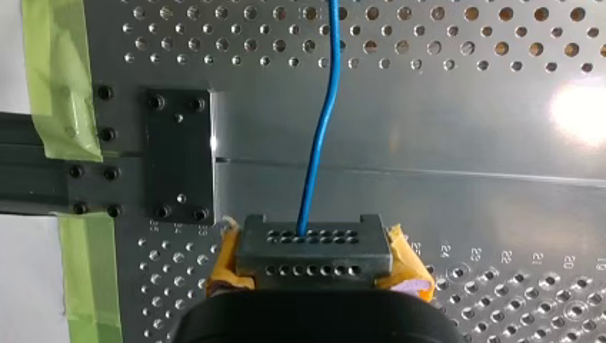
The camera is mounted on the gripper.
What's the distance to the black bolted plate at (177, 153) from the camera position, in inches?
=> about 12.4 inches
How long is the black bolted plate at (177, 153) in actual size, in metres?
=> about 0.099 metres
